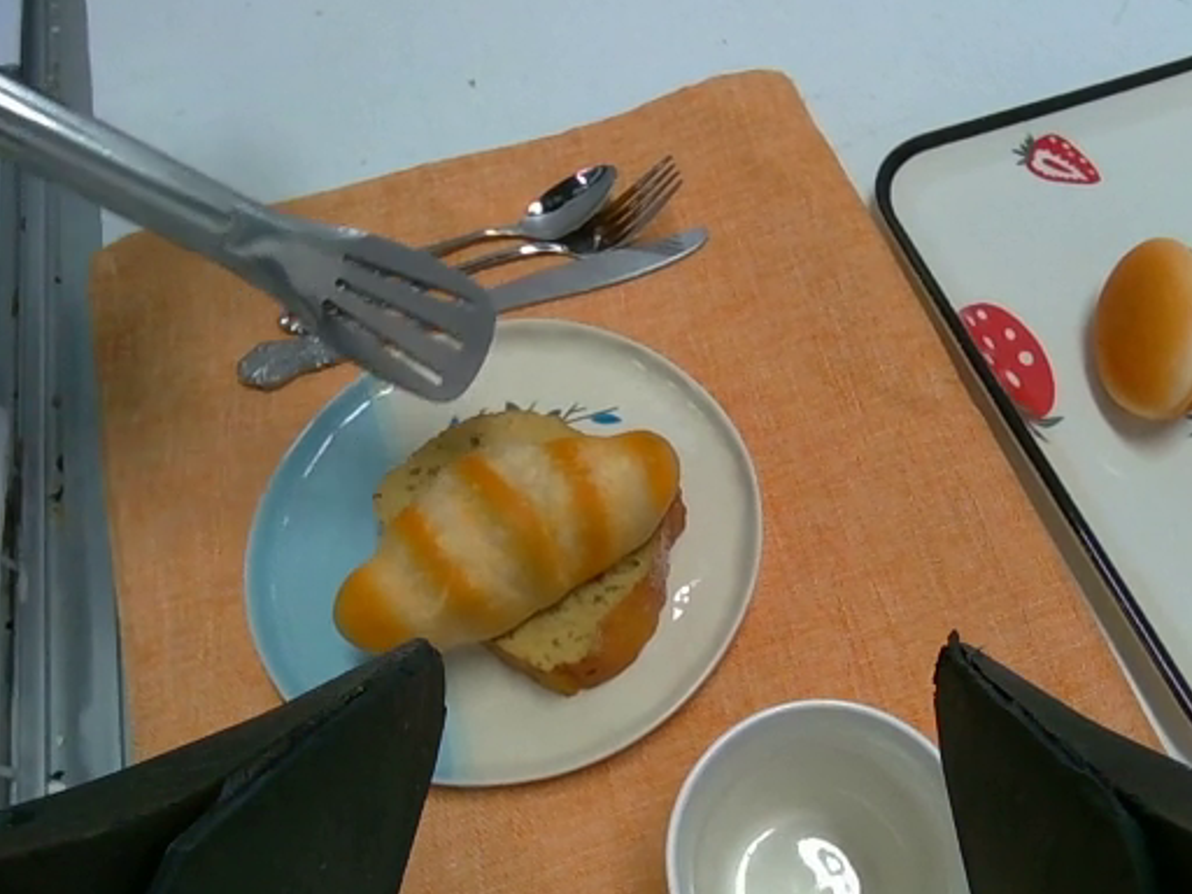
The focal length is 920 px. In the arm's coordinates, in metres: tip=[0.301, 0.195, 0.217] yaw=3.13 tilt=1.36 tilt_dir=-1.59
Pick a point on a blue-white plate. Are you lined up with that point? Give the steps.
Blue-white plate: pixel (511, 734)
Going straight down, the gripper lands at: (699, 803)
Error right in the image ≈ -0.074 m
Error up in the image ≈ 0.045 m
Image right, in the arm's axes = (cos(yaw), sin(yaw)) = (cos(3.13), sin(3.13)) = (-1.000, 0.012)
Image up, in the arm's axes = (-sin(yaw), cos(yaw)) = (-0.012, -1.000)
Move = error right × image right + error up × image up = -0.074 × (-1.000, 0.012) + 0.045 × (-0.012, -1.000) = (0.073, -0.046) m
New position = tip + move = (0.301, 0.195) + (0.073, -0.046) = (0.374, 0.149) m
Length of the move = √(0.073² + (-0.046)²) = 0.086 m
Lined up (within 0.02 m)? 0.086 ≥ 0.02, so no
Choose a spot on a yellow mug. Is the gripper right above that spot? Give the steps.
Yellow mug: pixel (811, 846)
Going straight down, the gripper lands at: (699, 803)
Error right in the image ≈ 0.037 m
Error up in the image ≈ 0.004 m
Image right, in the arm's axes = (cos(yaw), sin(yaw)) = (cos(3.13), sin(3.13)) = (-1.000, 0.012)
Image up, in the arm's axes = (-sin(yaw), cos(yaw)) = (-0.012, -1.000)
Move = error right × image right + error up × image up = 0.037 × (-1.000, 0.012) + 0.004 × (-0.012, -1.000) = (-0.037, -0.004) m
New position = tip + move = (0.301, 0.195) + (-0.037, -0.004) = (0.264, 0.191) m
Length of the move = √((-0.037)² + (-0.004)²) = 0.037 m
Lined up (within 0.02 m)? 0.037 ≥ 0.02, so no
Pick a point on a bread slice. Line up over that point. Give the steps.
Bread slice: pixel (590, 636)
Going straight down, the gripper lands at: (699, 803)
Error right in the image ≈ -0.042 m
Error up in the image ≈ 0.075 m
Image right, in the arm's axes = (cos(yaw), sin(yaw)) = (cos(3.13), sin(3.13)) = (-1.000, 0.012)
Image up, in the arm's axes = (-sin(yaw), cos(yaw)) = (-0.012, -1.000)
Move = error right × image right + error up × image up = -0.042 × (-1.000, 0.012) + 0.075 × (-0.012, -1.000) = (0.041, -0.076) m
New position = tip + move = (0.301, 0.195) + (0.041, -0.076) = (0.342, 0.119) m
Length of the move = √(0.041² + (-0.076)²) = 0.086 m
Lined up before moving (within 0.02 m)? 0.086 ≥ 0.02, so no
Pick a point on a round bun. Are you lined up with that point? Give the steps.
Round bun: pixel (1158, 334)
Going straight down, the gripper lands at: (699, 803)
Error right in the image ≈ 0.188 m
Error up in the image ≈ 0.205 m
Image right, in the arm's axes = (cos(yaw), sin(yaw)) = (cos(3.13), sin(3.13)) = (-1.000, 0.012)
Image up, in the arm's axes = (-sin(yaw), cos(yaw)) = (-0.012, -1.000)
Move = error right × image right + error up × image up = 0.188 × (-1.000, 0.012) + 0.205 × (-0.012, -1.000) = (-0.190, -0.203) m
New position = tip + move = (0.301, 0.195) + (-0.190, -0.203) = (0.111, -0.008) m
Length of the move = √((-0.190)² + (-0.203)²) = 0.278 m
Lined up (within 0.02 m)? 0.278 ≥ 0.02, so no
